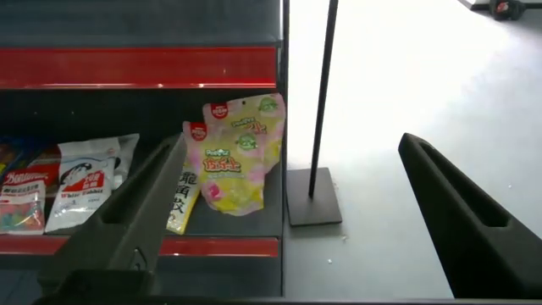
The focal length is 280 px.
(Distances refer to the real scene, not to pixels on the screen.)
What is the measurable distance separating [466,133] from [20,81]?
174.9cm

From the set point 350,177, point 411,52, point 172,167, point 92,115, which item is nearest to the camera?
point 172,167

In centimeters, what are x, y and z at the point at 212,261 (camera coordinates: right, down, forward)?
(-20.5, 36.6, 94.8)

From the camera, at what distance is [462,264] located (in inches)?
3.31

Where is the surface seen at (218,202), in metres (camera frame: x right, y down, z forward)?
(-0.114, 0.104, 0.598)

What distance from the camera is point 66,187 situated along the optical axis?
629mm

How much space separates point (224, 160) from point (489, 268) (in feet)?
1.608

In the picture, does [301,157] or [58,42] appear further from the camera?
[301,157]

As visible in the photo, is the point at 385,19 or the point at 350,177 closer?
the point at 350,177

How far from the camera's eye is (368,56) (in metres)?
1.889

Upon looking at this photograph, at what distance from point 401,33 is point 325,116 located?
1077mm

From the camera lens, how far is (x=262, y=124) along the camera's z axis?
1.967 ft

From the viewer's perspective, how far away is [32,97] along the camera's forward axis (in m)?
0.691

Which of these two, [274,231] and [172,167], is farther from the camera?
[274,231]

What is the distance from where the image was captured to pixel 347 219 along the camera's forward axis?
1165 millimetres

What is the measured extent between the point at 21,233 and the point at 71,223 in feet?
0.321

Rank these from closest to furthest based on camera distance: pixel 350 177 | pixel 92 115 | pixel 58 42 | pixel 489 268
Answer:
pixel 489 268 → pixel 58 42 → pixel 92 115 → pixel 350 177

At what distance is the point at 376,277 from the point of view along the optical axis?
40.26 inches

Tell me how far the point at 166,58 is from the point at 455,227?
0.275 meters

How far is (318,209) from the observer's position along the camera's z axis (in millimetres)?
1159

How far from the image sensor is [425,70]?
1.792 m

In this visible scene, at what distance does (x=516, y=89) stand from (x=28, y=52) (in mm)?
2231

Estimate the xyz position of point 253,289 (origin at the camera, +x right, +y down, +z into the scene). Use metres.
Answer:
(-0.060, 0.432, 0.889)
